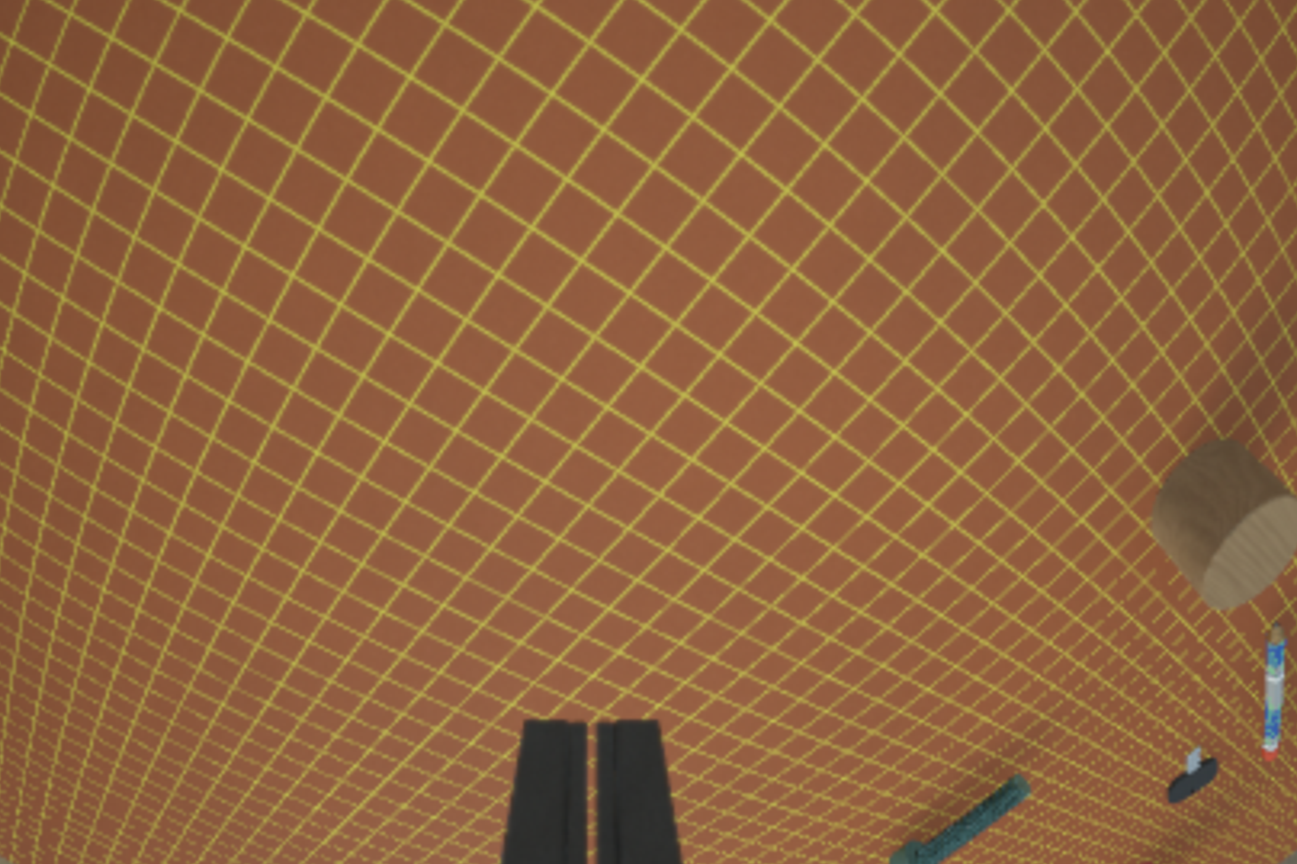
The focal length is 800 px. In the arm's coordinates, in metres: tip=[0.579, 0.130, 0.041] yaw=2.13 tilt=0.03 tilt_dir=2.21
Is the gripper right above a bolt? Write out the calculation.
Bolt: pixel (922, 859)
Where the gripper would land: (580, 409)
Gap right in the image ≈ 0.124 m
Gap up in the image ≈ -0.187 m
Image right, in the arm's axes = (cos(yaw), sin(yaw)) = (cos(2.13), sin(2.13)) = (-0.531, 0.848)
Image up, in the arm's axes = (-sin(yaw), cos(yaw)) = (-0.848, -0.531)
Move = gap right × image right + gap up × image up = 0.124 × (-0.531, 0.848) + (-0.187) × (-0.848, -0.531) = (0.093, 0.204) m
Goal = tip + move = (0.579, 0.130) + (0.093, 0.204) = (0.672, 0.334) m
Length of the move = √(0.093² + 0.204²) = 0.224 m
Lined up (within 0.02 m)? 0.224 ≥ 0.02, so no
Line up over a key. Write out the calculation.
Key: pixel (1192, 775)
Where the gripper would land: (580, 409)
Gap right in the image ≈ 0.267 m
Gap up in the image ≈ -0.188 m
Image right, in the arm's axes = (cos(yaw), sin(yaw)) = (cos(2.13), sin(2.13)) = (-0.531, 0.848)
Image up, in the arm's axes = (-sin(yaw), cos(yaw)) = (-0.848, -0.531)
Move = gap right × image right + gap up × image up = 0.267 × (-0.531, 0.848) + (-0.188) × (-0.848, -0.531) = (0.018, 0.326) m
Goal = tip + move = (0.579, 0.130) + (0.018, 0.326) = (0.597, 0.456) m
Length of the move = √(0.018² + 0.326²) = 0.326 m
Already lined up (within 0.02 m)? 0.326 ≥ 0.02, so no
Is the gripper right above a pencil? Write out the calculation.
Pencil: pixel (1272, 692)
Where the gripper would land: (580, 409)
Gap right in the image ≈ 0.277 m
Gap up in the image ≈ -0.131 m
Image right, in the arm's axes = (cos(yaw), sin(yaw)) = (cos(2.13), sin(2.13)) = (-0.531, 0.848)
Image up, in the arm's axes = (-sin(yaw), cos(yaw)) = (-0.848, -0.531)
Move = gap right × image right + gap up × image up = 0.277 × (-0.531, 0.848) + (-0.131) × (-0.848, -0.531) = (-0.036, 0.304) m
Goal = tip + move = (0.579, 0.130) + (-0.036, 0.304) = (0.543, 0.434) m
Length of the move = √((-0.036)² + 0.304²) = 0.306 m
Lined up (within 0.02 m)? 0.306 ≥ 0.02, so no
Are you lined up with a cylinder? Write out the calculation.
Cylinder: pixel (1227, 521)
Where the gripper would land: (580, 409)
Gap right in the image ≈ 0.158 m
Gap up in the image ≈ -0.020 m
Image right, in the arm's axes = (cos(yaw), sin(yaw)) = (cos(2.13), sin(2.13)) = (-0.531, 0.848)
Image up, in the arm's axes = (-sin(yaw), cos(yaw)) = (-0.848, -0.531)
Move = gap right × image right + gap up × image up = 0.158 × (-0.531, 0.848) + (-0.020) × (-0.848, -0.531) = (-0.067, 0.145) m
Goal = tip + move = (0.579, 0.130) + (-0.067, 0.145) = (0.512, 0.275) m
Length of the move = √((-0.067)² + 0.145²) = 0.160 m
Lined up (within 0.02 m)? 0.160 ≥ 0.02, so no
